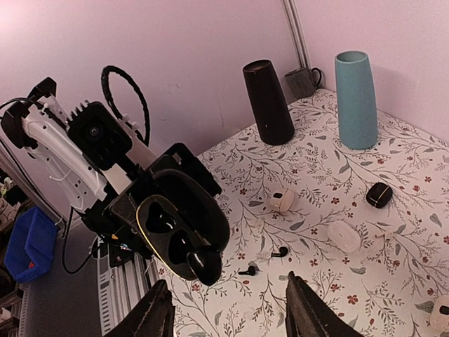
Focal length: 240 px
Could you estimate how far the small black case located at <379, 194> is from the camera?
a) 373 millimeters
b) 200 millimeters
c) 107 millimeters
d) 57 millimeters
a)
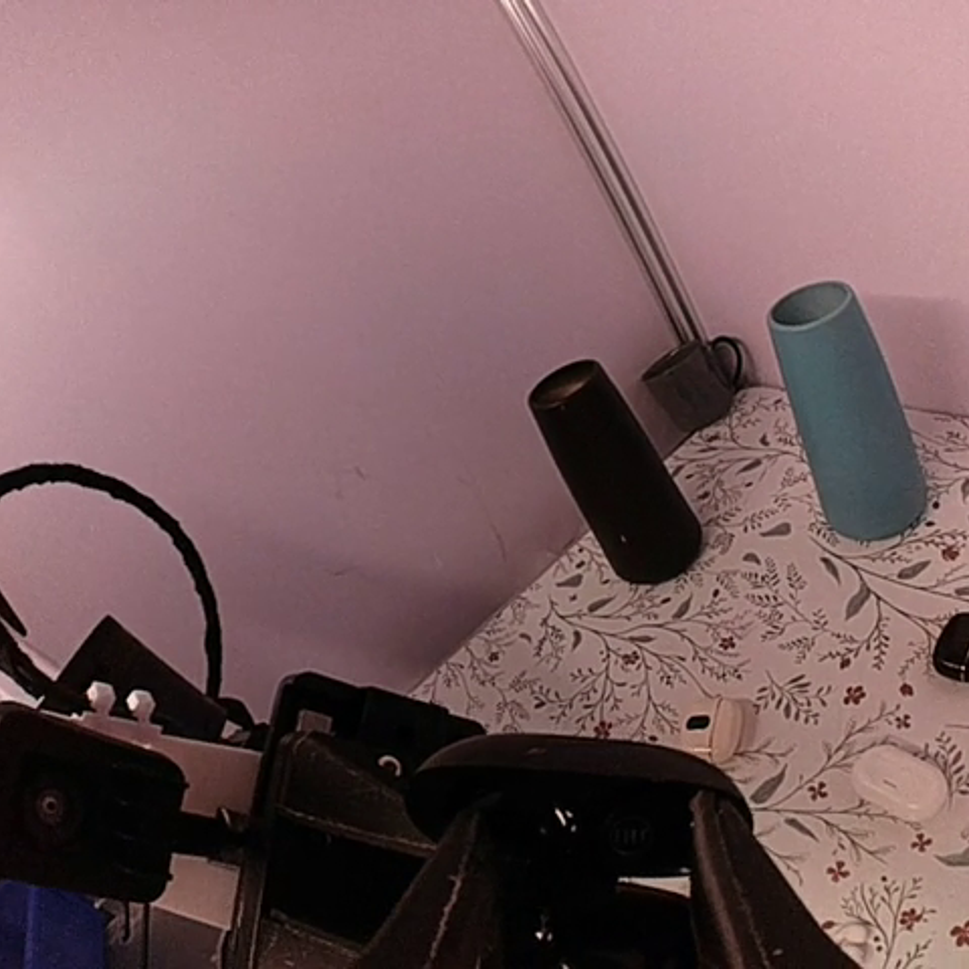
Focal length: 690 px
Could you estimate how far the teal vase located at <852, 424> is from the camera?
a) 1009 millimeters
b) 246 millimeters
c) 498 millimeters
c)
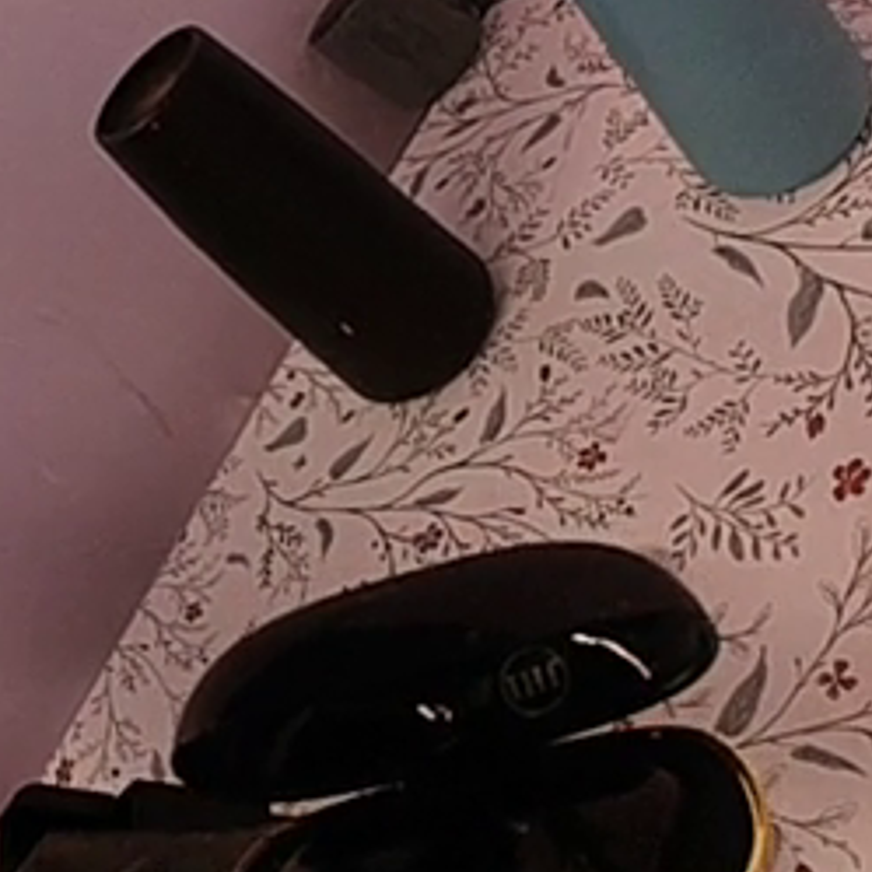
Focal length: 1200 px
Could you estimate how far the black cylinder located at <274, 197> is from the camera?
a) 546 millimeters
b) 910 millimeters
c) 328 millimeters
a)
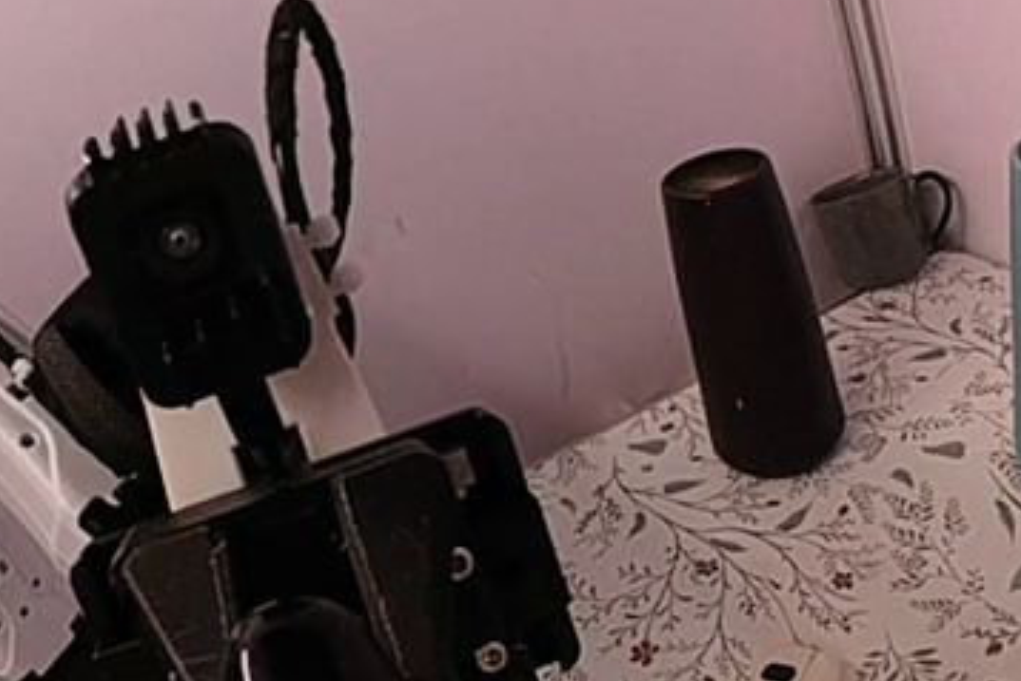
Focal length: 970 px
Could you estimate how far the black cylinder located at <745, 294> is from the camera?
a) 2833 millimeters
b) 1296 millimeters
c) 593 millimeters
c)
